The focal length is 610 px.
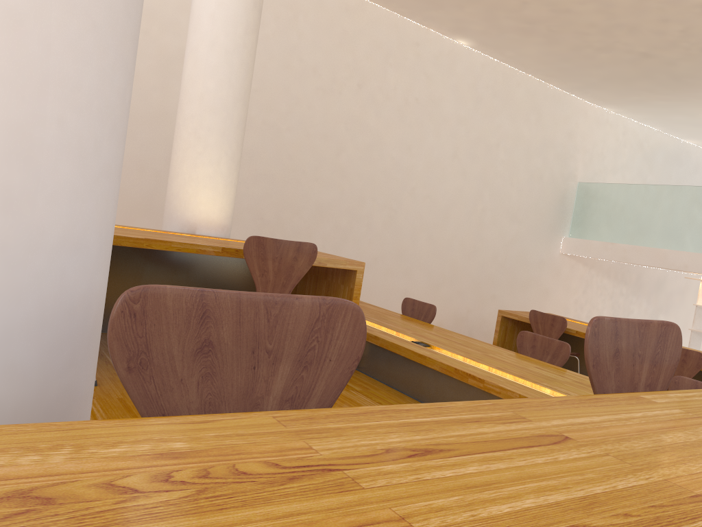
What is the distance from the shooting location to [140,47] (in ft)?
16.4

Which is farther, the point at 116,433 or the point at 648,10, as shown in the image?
the point at 648,10

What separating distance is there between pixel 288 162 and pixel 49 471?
5.58m

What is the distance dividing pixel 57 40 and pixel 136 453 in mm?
576

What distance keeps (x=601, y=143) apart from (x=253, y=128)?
5.26m

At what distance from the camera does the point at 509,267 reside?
7808mm

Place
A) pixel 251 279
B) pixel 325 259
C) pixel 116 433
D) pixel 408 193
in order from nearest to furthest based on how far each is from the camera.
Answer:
pixel 116 433
pixel 325 259
pixel 251 279
pixel 408 193

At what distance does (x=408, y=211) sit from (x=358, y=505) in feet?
21.0

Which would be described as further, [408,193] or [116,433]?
[408,193]

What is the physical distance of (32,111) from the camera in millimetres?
777

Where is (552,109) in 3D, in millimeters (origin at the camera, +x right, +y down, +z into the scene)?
(2605, -1986, 7844)

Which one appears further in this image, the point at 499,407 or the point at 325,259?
the point at 325,259

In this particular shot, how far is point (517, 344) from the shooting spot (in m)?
3.79

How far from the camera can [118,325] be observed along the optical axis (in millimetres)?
751

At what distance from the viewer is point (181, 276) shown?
359cm

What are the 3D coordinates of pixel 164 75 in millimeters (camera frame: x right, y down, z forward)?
(-1576, -1582, 5129)

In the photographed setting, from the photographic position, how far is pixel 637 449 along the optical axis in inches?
27.3

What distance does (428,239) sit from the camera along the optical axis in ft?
22.9

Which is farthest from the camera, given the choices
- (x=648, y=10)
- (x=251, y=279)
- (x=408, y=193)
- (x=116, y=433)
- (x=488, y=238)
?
(x=488, y=238)

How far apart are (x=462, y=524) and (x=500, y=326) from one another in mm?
5434

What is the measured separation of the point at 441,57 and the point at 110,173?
6.34m

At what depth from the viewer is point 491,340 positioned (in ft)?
25.6

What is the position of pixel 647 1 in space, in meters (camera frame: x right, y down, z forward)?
(2.56, -2.26, 5.26)
